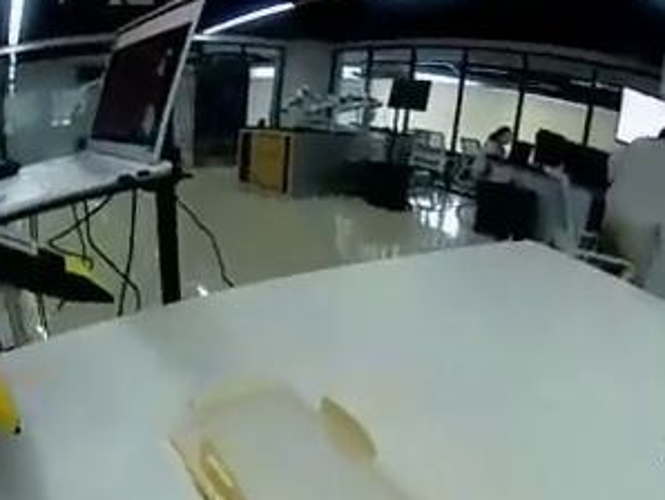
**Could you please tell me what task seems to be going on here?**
Possibly handling a translucent plastic item

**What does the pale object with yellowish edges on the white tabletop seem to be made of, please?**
It seems to be made of translucent plastic.

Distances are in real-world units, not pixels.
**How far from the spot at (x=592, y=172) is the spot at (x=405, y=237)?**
From the spot at (x=405, y=237) to the spot at (x=592, y=172) it is 2.17 meters.

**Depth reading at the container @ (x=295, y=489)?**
The camera sees the container @ (x=295, y=489) at a depth of 0.27 meters.

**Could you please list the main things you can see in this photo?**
I can see an open laptop on a raised stand, dangling cables, a white tabletop with a pale translucent object on it, and an office with monitors, chairs, people and glass partitions.

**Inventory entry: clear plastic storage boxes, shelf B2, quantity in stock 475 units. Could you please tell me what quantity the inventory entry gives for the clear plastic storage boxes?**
The inventory entry gives a quantity of 475 units.

